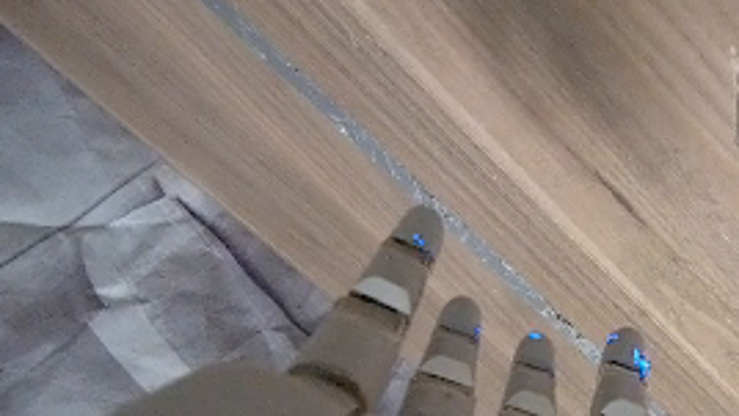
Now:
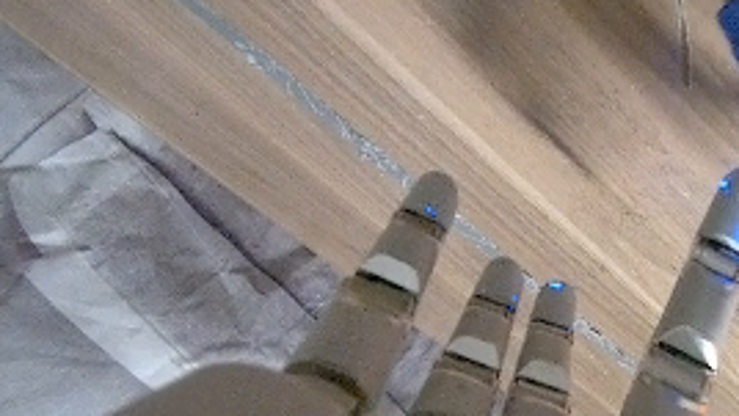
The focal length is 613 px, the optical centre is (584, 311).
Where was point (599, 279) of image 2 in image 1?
[638, 323]
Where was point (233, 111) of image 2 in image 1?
[308, 177]
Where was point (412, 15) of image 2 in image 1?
[507, 90]
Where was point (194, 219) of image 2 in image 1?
[244, 280]
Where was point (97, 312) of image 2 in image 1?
[149, 361]
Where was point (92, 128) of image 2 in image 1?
[160, 194]
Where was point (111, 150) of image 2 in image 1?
[175, 214]
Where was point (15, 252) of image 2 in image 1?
[81, 302]
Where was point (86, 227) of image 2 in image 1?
[147, 282]
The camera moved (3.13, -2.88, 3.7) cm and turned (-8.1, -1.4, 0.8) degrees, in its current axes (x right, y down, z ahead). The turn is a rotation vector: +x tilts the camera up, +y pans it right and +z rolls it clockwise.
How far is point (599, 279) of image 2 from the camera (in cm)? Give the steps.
Match in image 1: (638, 323)
Lens distortion: small
With the camera's turn undone = (638, 323) rotated by (8.1, 1.4, -0.8) degrees = (653, 235)
Parallax in x = 653 - 599 = 54 px
Pixels from centre = 653 - 584 = 69 px
Depth = (focal length * move right - pixels from centre * move ahead) / parallax = (613 * 3.13 - 69 * 3.7) / 54 = (1918.69 - 255.3) / 54 = 1663.39 / 54 = 30.8 cm
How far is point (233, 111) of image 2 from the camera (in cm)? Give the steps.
Match in image 1: (308, 177)
Lens distortion: small, but non-square pixels can throw off triangulation
Estimated depth ~ 36.2 cm
